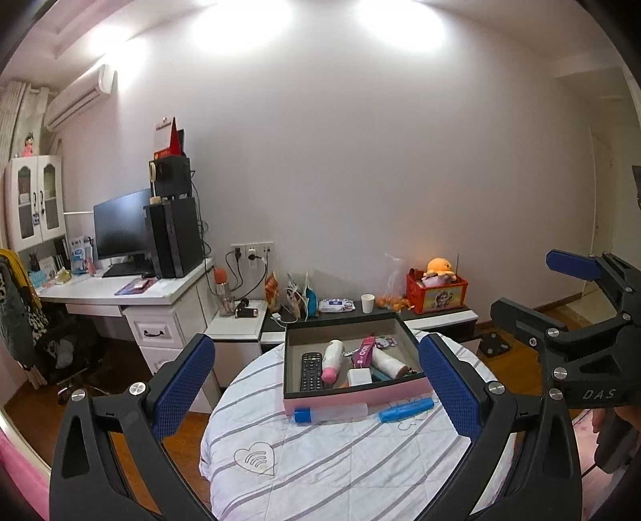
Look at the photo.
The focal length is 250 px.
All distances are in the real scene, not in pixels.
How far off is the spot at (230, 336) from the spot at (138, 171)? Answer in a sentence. From the spot at (138, 171) to the spot at (230, 336) it is 1.167 m.
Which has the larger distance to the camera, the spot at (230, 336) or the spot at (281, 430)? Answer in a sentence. Of the spot at (230, 336) and the spot at (281, 430), the camera is farther from the spot at (230, 336).
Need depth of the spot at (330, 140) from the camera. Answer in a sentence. Seen from the camera, the spot at (330, 140) lies at a depth of 1.193 m.
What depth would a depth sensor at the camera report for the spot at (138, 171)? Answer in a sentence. The image puts the spot at (138, 171) at a depth of 1.185 m.
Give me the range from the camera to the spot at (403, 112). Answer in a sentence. The spot at (403, 112) has a depth from the camera of 1.140 m.
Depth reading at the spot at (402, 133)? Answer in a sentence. The image puts the spot at (402, 133) at a depth of 1.176 m.
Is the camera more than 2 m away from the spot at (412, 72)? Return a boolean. false
